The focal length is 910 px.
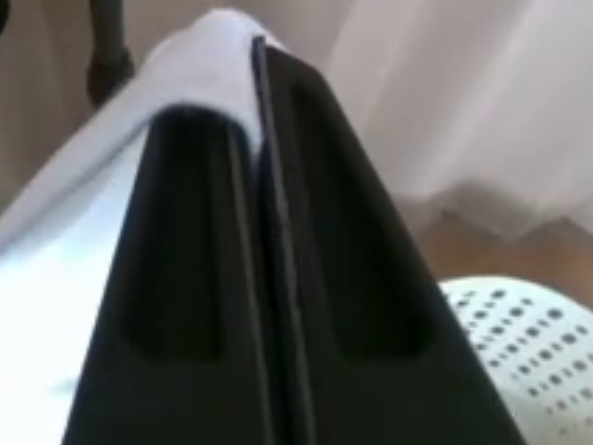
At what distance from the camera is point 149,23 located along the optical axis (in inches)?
35.46

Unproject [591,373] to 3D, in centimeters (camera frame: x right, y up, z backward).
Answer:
(36.0, -18.3, -122.0)

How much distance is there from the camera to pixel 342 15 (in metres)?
0.861

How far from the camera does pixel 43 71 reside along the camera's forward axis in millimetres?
1071

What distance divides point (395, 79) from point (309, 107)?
977 mm

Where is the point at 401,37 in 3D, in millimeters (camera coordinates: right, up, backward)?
(111, 200, -994)

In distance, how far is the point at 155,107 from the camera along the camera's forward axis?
113mm

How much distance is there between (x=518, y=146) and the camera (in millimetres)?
1212

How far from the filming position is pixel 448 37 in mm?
954

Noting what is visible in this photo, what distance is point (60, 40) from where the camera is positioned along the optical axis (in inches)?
39.94

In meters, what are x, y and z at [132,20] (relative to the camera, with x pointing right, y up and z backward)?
(-0.162, 0.199, -0.879)

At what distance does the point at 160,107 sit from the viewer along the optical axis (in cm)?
11.1

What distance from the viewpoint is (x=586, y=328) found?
45.86 inches
